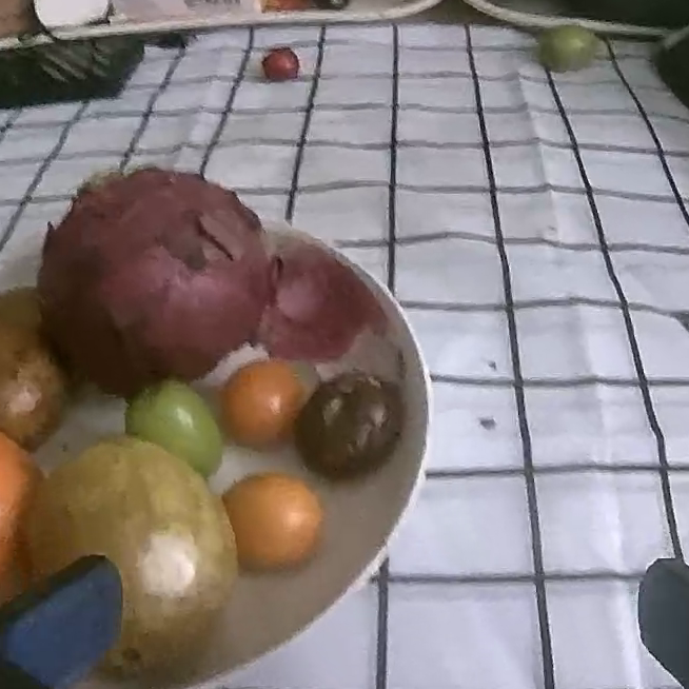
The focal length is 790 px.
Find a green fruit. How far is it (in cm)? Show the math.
Position in the image: (168, 412)
Opposite edges: (136, 397), (222, 446)
Apparent span = √((222 − 136)² + (446 − 397)²) = 99 px
True span ≈ 3.0 cm
Distance = focal length × true span ÷ apparent span = 790 × 3.0 ÷ 99 = 23.9 cm
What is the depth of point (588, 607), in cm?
22.3
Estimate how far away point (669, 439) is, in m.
0.263
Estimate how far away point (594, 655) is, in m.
0.213
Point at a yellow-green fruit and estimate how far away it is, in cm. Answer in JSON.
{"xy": [126, 503], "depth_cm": 18.4}
